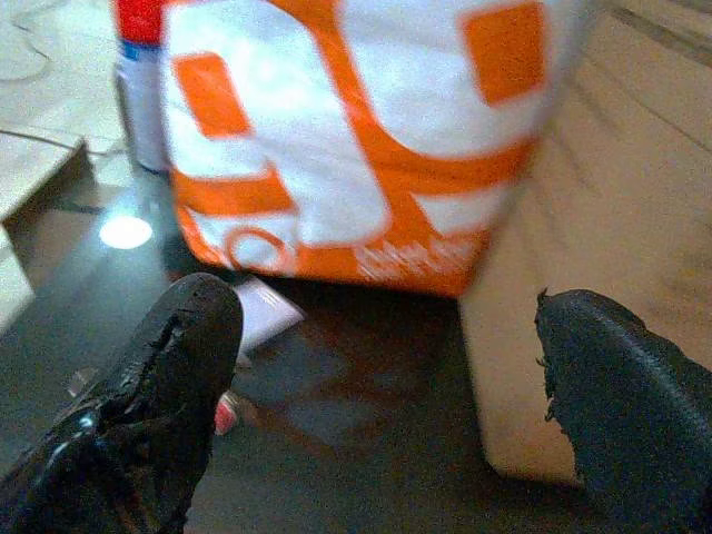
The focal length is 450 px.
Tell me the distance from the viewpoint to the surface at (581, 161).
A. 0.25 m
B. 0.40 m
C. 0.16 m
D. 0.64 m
A
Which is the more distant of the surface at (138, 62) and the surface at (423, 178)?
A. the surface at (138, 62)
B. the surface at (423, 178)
A
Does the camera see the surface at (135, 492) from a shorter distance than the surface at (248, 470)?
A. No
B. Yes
B
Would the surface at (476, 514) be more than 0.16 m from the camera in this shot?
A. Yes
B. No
A
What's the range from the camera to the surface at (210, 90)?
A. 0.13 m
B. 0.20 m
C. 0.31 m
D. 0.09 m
C
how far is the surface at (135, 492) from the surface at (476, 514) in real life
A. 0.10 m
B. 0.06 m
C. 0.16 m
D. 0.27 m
D
